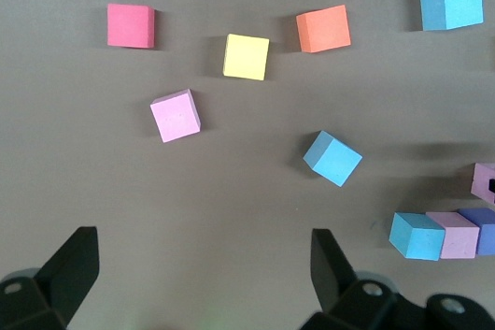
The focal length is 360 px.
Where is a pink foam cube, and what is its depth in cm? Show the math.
Pixel: (454, 234)
Edges: (452, 212), (452, 258)
Size in the image = 258 - 212 = 46 px
True size ≈ 8.1 cm
Distance = focal length × true size / size in the image = 360 × 8.1 / 46 = 63.4 cm
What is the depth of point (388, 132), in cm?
64.5
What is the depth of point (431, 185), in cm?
67.0
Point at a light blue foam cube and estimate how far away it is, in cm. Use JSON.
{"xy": [417, 236], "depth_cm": 62.1}
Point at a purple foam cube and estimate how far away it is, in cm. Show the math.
Pixel: (489, 230)
Edges: (485, 207), (488, 256)
Size in the image = √((488 - 485)² + (256 - 207)²) = 49 px
True size ≈ 8.7 cm
Distance = focal length × true size / size in the image = 360 × 8.7 / 49 = 63.9 cm
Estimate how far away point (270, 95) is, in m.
0.619
